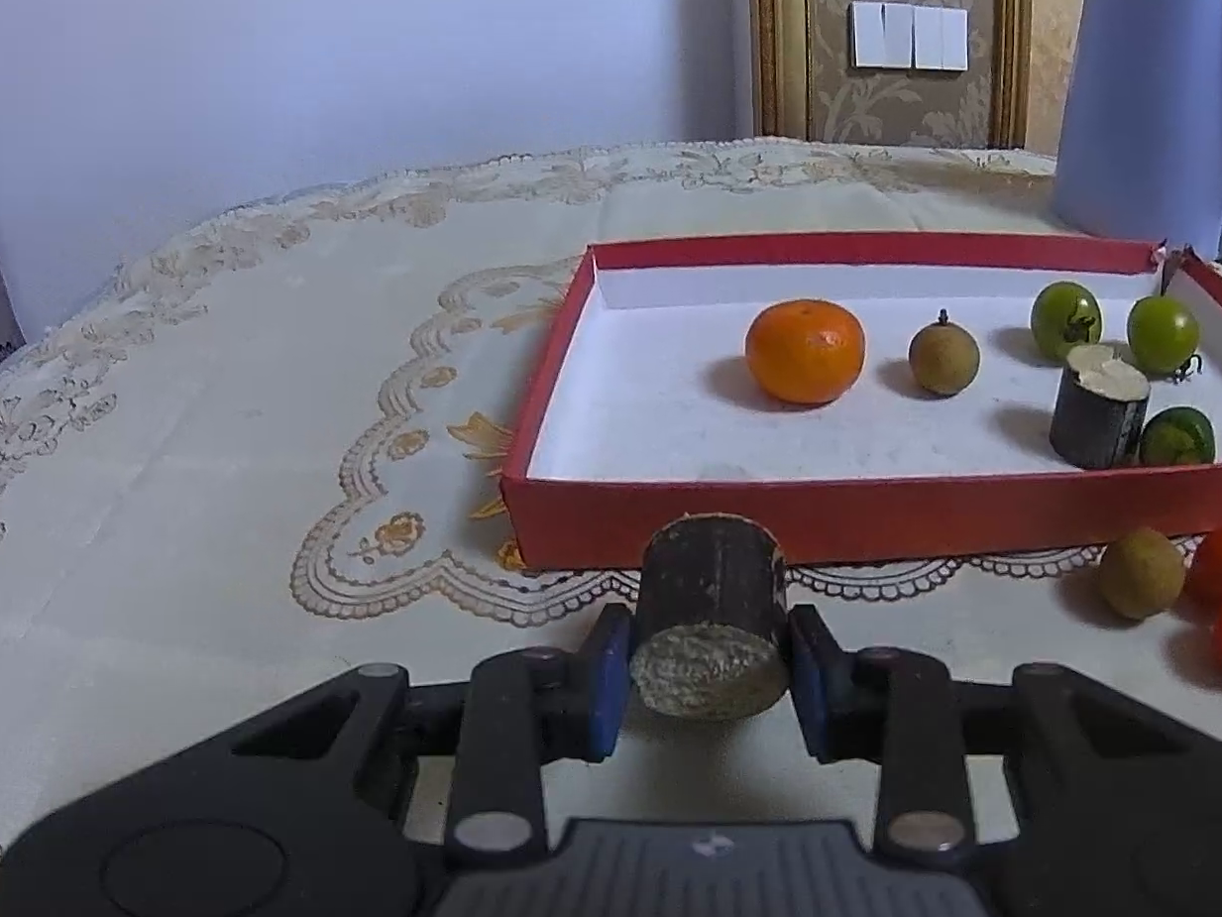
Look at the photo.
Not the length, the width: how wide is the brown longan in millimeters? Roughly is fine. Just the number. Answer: 29
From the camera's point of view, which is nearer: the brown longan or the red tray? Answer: red tray
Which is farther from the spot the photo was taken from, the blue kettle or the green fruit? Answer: blue kettle
